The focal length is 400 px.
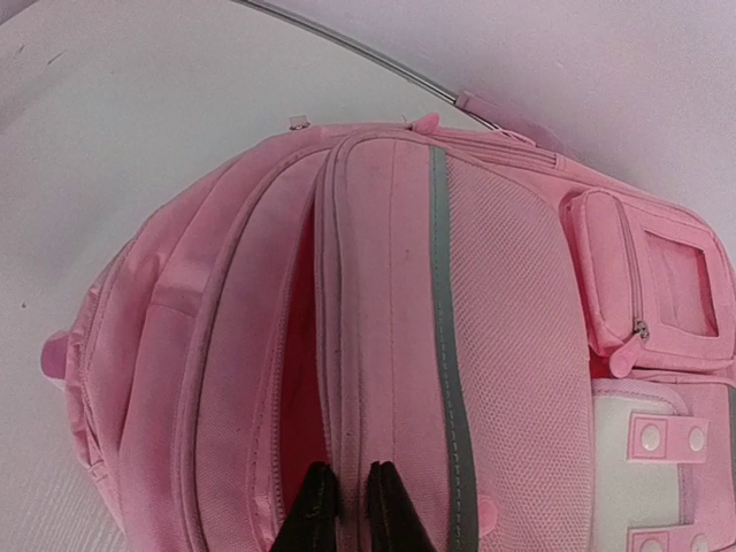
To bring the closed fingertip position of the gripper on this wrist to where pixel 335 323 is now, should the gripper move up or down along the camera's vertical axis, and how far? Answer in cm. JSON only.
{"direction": "up", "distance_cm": 3.7}

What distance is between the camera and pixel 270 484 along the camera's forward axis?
10.7cm

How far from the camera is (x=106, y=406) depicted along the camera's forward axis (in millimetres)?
121

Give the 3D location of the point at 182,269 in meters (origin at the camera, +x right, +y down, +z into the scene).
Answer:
(-0.075, -0.003, 0.156)

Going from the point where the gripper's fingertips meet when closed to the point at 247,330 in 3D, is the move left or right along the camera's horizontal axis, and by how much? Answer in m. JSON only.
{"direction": "left", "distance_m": 0.041}

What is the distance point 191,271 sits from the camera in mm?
156

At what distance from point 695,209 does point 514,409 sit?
0.45m

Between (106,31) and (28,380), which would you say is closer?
(28,380)

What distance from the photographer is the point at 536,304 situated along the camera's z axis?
165mm

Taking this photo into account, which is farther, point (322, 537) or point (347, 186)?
point (347, 186)

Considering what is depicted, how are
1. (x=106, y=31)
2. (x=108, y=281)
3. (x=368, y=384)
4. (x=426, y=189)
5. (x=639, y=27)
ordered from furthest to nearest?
(x=106, y=31) > (x=639, y=27) > (x=426, y=189) > (x=108, y=281) > (x=368, y=384)

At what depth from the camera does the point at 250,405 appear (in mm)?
121

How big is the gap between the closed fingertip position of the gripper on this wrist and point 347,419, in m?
0.02

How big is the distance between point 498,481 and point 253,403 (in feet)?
0.29

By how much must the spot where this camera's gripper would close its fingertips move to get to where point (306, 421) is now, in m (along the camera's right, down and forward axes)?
(-0.019, -0.006, 0.023)

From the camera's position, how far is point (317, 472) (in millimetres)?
83

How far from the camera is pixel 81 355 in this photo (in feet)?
0.44

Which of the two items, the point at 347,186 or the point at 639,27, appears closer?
the point at 347,186

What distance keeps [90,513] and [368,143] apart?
0.25 meters

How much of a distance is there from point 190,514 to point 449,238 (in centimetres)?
14.3

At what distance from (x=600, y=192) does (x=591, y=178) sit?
0.02 metres

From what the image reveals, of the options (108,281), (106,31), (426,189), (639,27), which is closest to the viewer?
(108,281)

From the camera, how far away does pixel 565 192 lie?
230 mm

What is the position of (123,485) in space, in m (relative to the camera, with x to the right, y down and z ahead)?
(-0.084, 0.074, 0.110)

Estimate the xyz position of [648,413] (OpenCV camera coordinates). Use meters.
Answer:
(0.146, 0.069, 0.156)

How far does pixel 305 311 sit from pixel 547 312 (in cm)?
10.7

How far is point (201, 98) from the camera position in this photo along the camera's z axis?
295mm
